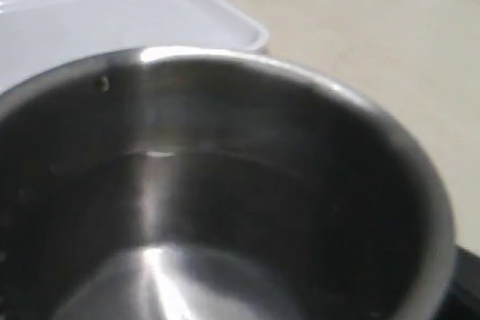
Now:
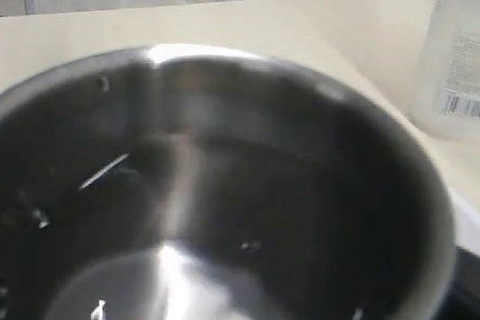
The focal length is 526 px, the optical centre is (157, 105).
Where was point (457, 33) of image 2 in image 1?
out of view
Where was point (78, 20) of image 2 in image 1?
out of view
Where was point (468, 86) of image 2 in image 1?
out of view
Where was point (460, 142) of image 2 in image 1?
out of view
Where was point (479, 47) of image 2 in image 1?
out of view
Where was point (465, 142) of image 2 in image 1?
out of view
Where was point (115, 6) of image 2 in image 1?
out of view
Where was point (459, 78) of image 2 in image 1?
out of view
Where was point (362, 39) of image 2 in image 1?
out of view
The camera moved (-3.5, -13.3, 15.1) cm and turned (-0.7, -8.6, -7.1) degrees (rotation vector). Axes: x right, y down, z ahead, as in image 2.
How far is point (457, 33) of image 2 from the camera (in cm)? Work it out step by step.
Same point in image 1: out of view, so can't triangulate
Estimated depth: about 29.1 cm
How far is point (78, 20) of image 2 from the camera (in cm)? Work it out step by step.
Same point in image 1: out of view, so can't triangulate
Estimated depth: about 47.3 cm
